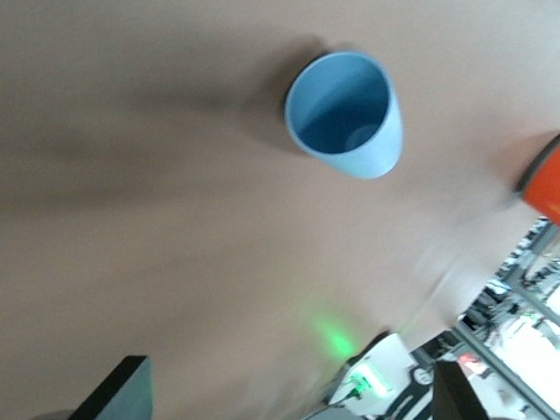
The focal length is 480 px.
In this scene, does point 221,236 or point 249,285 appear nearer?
point 221,236

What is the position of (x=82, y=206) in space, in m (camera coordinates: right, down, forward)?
(-0.120, -0.002, 0.304)

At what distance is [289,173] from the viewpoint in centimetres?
42.0

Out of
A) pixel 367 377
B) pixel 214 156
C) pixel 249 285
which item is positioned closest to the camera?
pixel 214 156

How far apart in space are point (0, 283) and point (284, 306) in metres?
0.347

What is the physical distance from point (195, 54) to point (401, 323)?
906 millimetres

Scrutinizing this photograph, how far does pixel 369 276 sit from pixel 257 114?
0.441 metres

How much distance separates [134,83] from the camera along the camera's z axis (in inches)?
10.68

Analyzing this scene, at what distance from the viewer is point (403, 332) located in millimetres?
1143

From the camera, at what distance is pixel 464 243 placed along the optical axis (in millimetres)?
981

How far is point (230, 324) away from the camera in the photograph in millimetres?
529

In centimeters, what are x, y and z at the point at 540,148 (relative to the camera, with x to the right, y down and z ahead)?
(52.0, -12.2, 90.8)

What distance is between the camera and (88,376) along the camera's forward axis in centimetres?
42.1

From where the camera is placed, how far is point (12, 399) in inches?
14.94

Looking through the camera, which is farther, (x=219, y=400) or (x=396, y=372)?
(x=396, y=372)

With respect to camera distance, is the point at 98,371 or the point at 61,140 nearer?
the point at 61,140

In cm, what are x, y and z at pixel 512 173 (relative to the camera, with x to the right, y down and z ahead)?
(44.7, -7.0, 88.4)

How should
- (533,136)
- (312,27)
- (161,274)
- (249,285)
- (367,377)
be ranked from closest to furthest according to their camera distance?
1. (312,27)
2. (161,274)
3. (249,285)
4. (533,136)
5. (367,377)

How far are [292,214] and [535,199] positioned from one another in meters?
0.725

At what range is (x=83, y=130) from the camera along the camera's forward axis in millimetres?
271

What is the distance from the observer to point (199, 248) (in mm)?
408

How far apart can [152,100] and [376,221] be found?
38.9cm

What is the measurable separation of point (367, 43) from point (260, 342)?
39.6 cm
